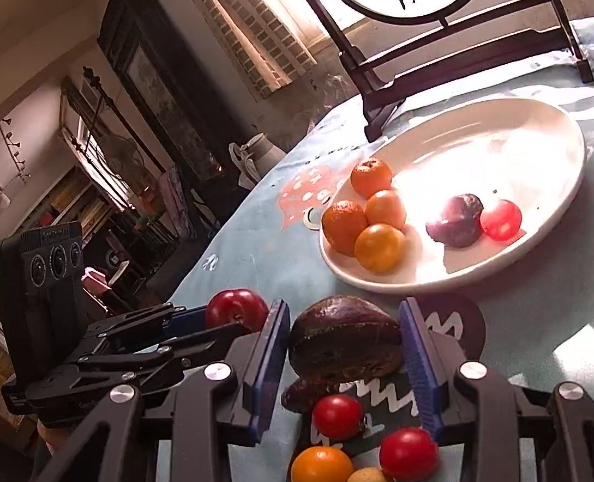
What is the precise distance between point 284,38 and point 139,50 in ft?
2.90

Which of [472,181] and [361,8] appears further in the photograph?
[361,8]

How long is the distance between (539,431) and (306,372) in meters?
0.08

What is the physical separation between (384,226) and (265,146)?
0.98m

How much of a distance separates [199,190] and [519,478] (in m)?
2.17

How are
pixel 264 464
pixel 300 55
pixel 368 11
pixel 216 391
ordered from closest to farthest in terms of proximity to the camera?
pixel 216 391 → pixel 264 464 → pixel 368 11 → pixel 300 55

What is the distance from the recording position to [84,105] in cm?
255.3

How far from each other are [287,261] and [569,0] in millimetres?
1059

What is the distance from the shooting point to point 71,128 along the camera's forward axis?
129.27 inches

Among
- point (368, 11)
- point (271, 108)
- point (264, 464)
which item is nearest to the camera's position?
point (264, 464)

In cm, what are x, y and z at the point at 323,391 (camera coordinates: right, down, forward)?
(1.4, 9.6, 19.7)

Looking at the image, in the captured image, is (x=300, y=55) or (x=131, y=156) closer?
(x=300, y=55)

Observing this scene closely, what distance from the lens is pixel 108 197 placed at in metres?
3.89

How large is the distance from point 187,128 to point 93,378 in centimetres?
175.6

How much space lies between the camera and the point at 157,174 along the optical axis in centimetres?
228.4

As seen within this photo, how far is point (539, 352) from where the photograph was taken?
0.14m

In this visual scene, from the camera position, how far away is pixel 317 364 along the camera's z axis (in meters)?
0.12

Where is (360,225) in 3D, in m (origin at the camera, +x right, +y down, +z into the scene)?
(0.054, -0.013, 0.279)

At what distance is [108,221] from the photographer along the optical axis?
400.3 centimetres

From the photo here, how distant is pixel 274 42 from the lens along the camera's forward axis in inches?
44.53

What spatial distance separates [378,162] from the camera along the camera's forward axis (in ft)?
1.12

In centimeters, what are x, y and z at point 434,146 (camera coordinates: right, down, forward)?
(15.5, -10.8, 34.9)

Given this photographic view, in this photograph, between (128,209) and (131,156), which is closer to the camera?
(131,156)
